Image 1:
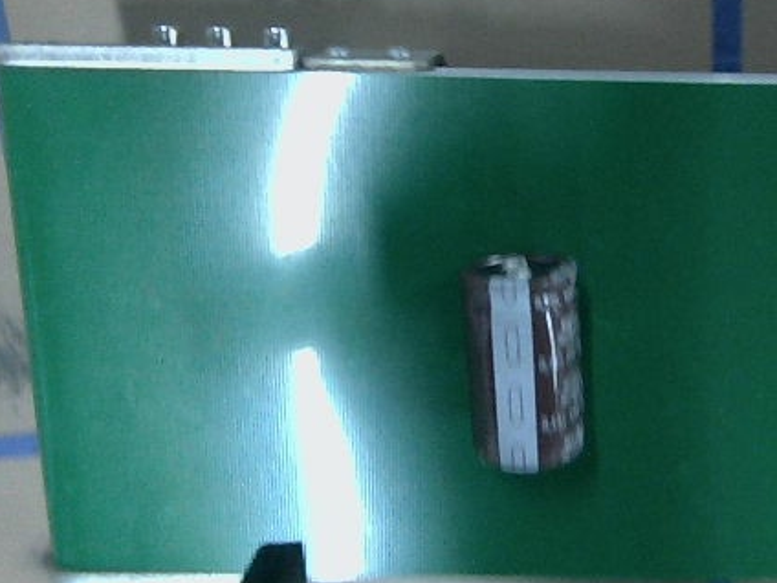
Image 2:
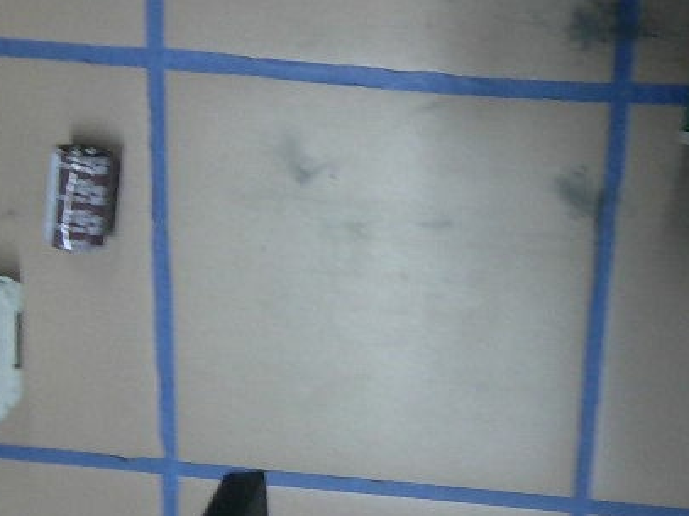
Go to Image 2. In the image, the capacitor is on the left.
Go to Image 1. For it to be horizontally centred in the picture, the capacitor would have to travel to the left.
